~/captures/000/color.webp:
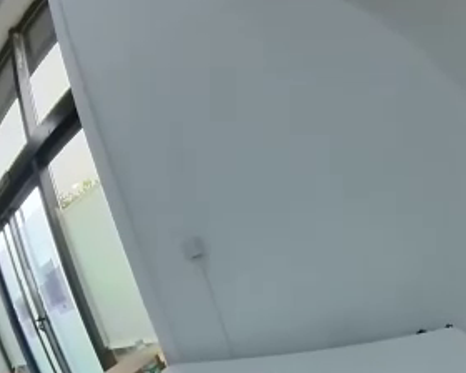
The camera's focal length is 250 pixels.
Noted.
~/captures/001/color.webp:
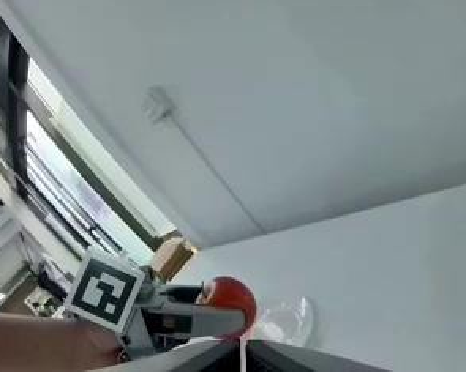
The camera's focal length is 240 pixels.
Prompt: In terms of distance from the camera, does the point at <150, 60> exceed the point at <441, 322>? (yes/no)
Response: Yes.

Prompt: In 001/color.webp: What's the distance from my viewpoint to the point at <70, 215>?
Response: Around 213.5 centimetres.

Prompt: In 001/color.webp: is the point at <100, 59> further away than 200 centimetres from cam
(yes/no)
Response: No.

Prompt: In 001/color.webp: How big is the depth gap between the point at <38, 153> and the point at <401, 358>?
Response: Estimated 169.2 centimetres.

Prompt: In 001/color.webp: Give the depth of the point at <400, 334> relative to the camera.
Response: The camera is 23.0 centimetres from the point at <400, 334>.

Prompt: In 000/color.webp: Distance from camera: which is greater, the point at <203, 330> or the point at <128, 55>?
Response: The more distant is the point at <128, 55>.

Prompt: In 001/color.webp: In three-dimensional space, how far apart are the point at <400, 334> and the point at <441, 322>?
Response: Around 5.5 centimetres, point to point.

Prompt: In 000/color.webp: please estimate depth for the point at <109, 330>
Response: 144.0 centimetres, roughly.

